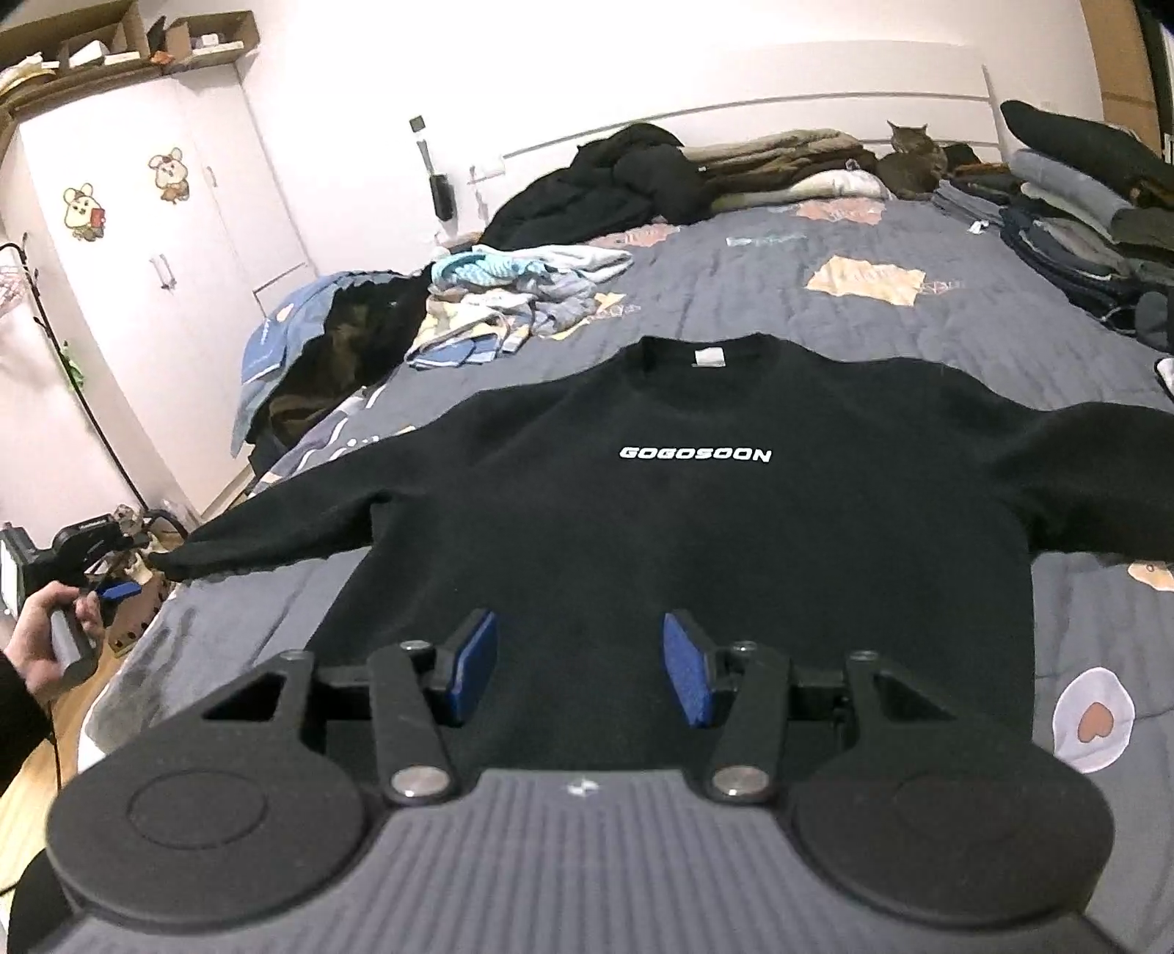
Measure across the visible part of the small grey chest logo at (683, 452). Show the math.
Physical size ≈ 13.5 cm
Edge pixels: (620, 451), (772, 455)
Size in the image = √((772 - 620)² + (455 - 451)²) = 152 px
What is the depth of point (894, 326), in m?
0.61
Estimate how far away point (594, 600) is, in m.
0.36
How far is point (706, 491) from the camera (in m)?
0.41
